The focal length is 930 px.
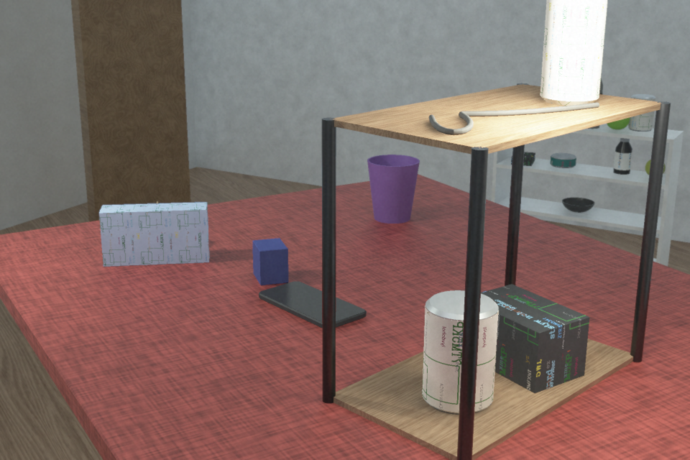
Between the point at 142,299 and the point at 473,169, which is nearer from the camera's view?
the point at 473,169

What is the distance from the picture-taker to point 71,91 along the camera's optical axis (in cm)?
465.8

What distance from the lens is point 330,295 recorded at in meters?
0.942

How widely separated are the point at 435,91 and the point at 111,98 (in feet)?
5.294

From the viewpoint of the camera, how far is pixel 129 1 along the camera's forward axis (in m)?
4.075

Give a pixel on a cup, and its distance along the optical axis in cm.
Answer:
(392, 187), 156.7 cm

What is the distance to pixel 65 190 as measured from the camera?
472.3 cm

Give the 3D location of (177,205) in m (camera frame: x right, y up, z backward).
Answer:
(-0.252, 0.036, -1.389)

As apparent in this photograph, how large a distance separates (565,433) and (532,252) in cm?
56.0

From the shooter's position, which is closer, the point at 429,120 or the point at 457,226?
the point at 429,120

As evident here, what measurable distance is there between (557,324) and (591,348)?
0.443 feet

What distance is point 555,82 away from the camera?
966 mm

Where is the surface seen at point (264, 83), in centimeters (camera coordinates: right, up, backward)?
(-45.6, 82.9, -522.5)

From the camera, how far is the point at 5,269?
136.8cm

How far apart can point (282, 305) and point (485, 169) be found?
514 millimetres

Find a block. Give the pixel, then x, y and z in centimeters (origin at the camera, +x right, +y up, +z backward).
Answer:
(270,261), at (-10.4, -4.5, -130.2)

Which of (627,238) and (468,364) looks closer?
(468,364)

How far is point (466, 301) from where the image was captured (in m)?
0.811

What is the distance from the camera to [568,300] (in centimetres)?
126.3
